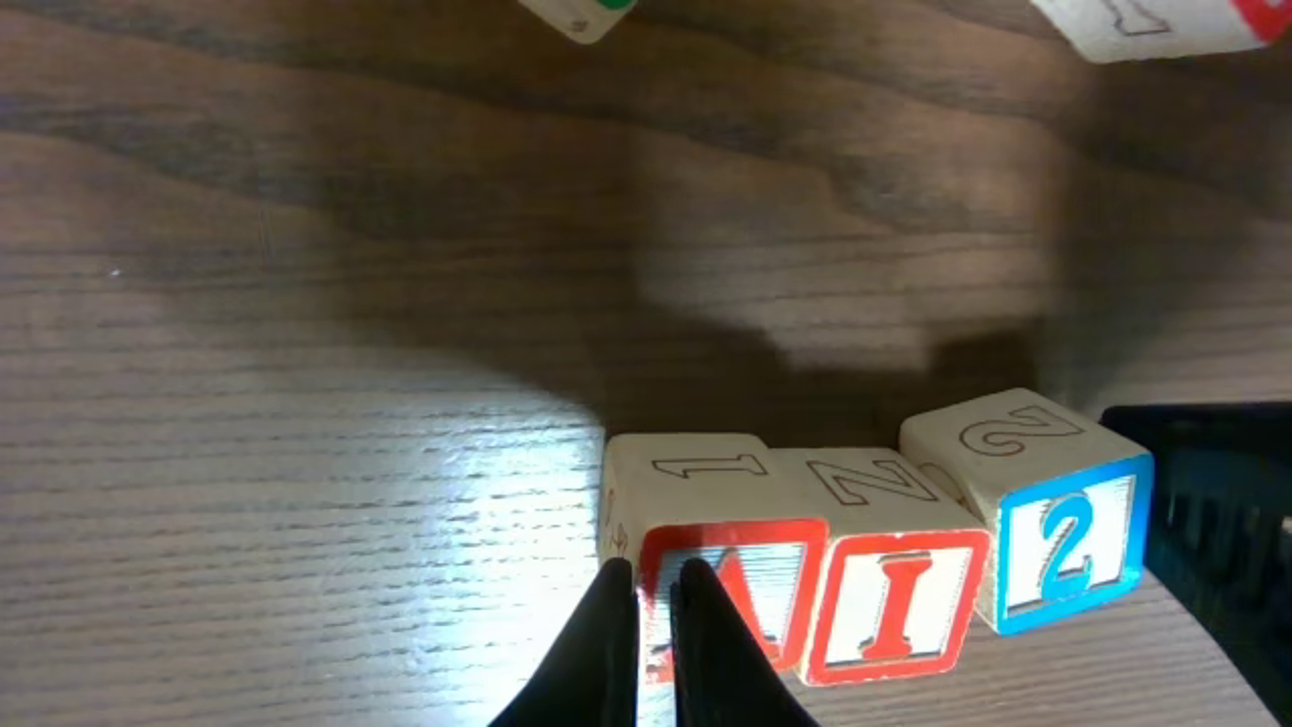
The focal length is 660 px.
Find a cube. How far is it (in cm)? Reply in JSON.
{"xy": [701, 501], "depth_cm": 10.0}
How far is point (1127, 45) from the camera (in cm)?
10.4
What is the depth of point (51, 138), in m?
0.088
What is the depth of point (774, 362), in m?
0.122
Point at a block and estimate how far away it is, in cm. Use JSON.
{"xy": [1052, 477], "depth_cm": 10.6}
